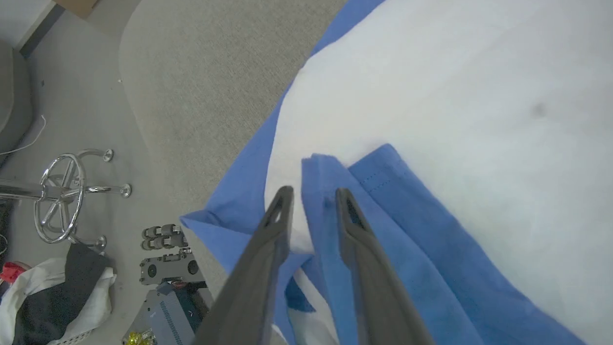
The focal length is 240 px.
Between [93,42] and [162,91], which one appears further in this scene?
[93,42]

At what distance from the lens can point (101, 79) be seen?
115.1 centimetres

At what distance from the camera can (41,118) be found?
1.313 m

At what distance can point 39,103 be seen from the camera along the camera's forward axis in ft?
4.486

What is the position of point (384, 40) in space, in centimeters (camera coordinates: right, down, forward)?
(4.8, -8.1, 14.7)

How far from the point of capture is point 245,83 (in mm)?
190

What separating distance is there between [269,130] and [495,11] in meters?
0.147

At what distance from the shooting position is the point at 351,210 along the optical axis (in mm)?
91

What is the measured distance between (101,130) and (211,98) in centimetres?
119.7

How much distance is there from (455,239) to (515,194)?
3.4 centimetres

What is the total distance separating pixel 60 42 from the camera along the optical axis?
1460 mm

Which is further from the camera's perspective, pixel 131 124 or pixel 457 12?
pixel 131 124

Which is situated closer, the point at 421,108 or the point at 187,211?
the point at 421,108

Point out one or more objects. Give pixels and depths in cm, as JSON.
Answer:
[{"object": "blue sleeve", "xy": [383, 176], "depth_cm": 13.1}]

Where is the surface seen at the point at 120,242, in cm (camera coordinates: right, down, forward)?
(-66.8, 25.3, 84.3)

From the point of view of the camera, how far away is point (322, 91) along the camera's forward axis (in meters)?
0.155

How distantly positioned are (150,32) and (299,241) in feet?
0.952

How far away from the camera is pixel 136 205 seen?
2.797ft
